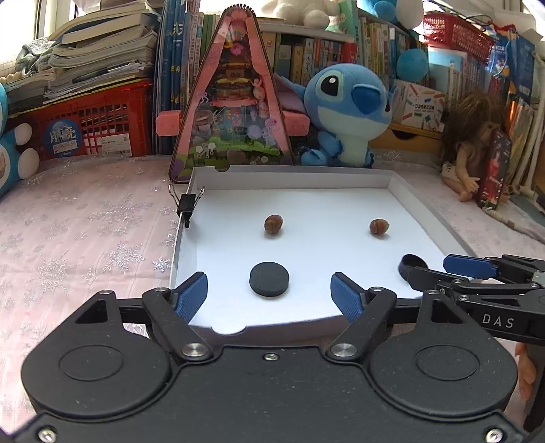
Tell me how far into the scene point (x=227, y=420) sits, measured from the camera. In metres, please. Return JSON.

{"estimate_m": 0.037}

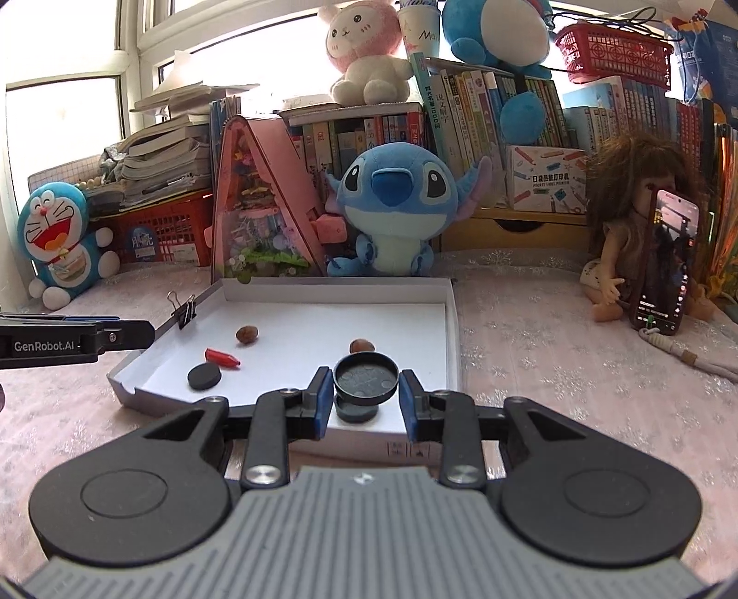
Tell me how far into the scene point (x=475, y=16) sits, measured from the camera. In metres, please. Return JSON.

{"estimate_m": 0.366}

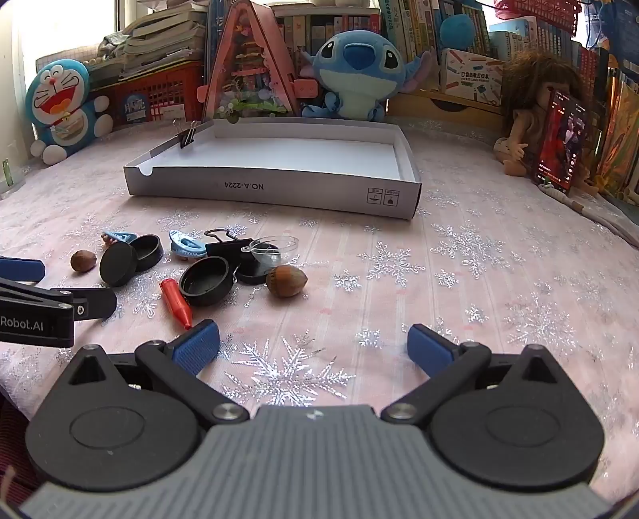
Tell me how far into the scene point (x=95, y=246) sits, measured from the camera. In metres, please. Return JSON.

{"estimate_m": 0.213}

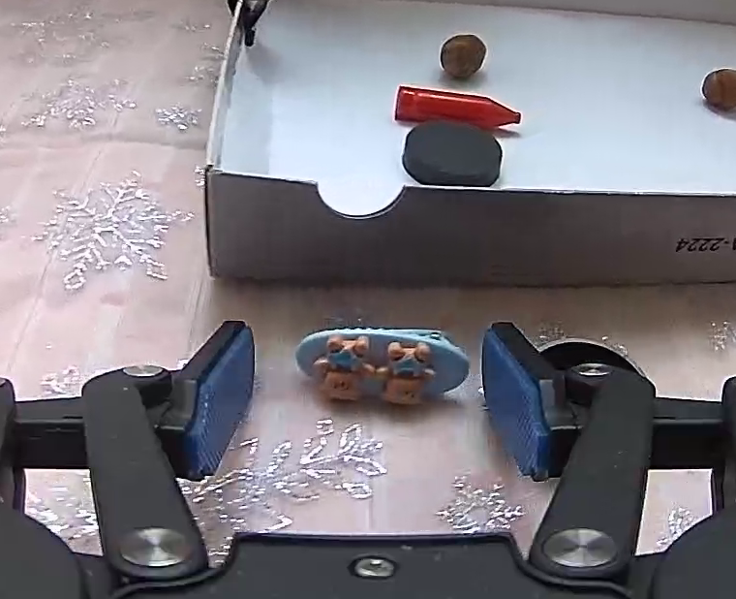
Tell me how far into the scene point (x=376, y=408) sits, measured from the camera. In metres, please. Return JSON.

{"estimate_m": 0.169}

